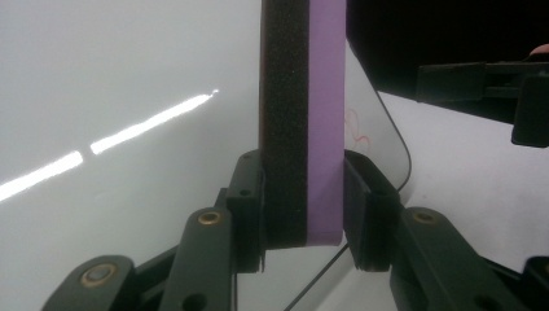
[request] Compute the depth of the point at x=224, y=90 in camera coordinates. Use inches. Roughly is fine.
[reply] 8
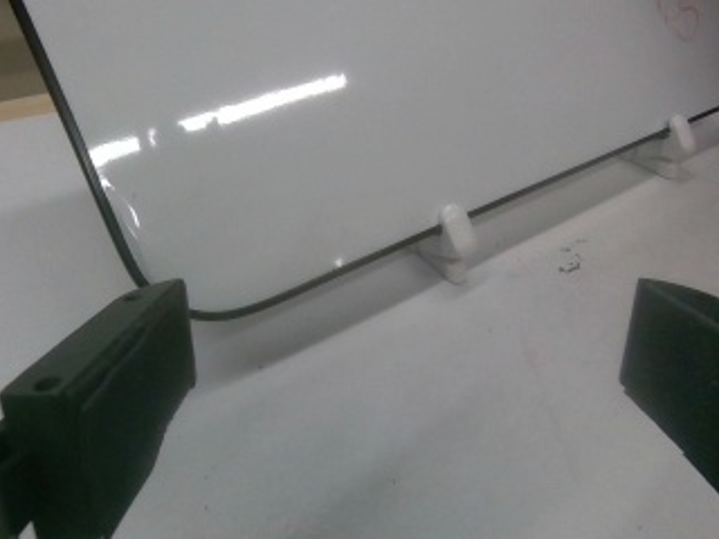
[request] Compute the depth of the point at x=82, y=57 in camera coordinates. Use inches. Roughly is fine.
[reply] 6
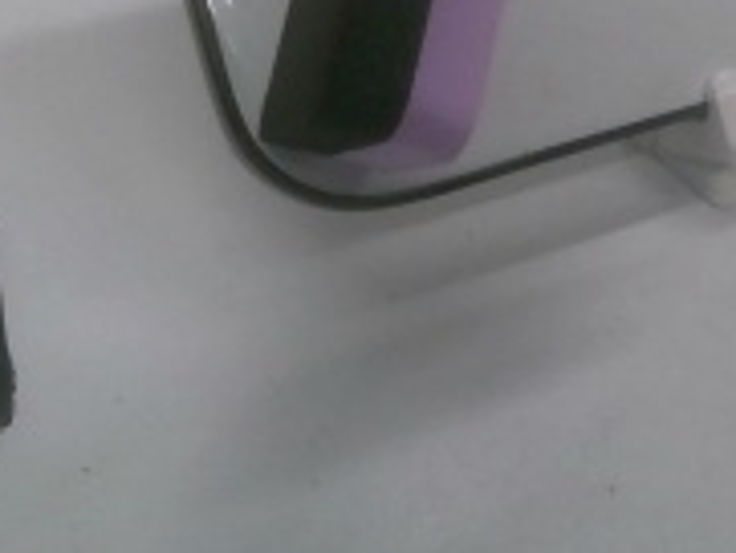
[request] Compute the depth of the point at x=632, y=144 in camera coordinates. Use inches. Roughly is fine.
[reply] 10
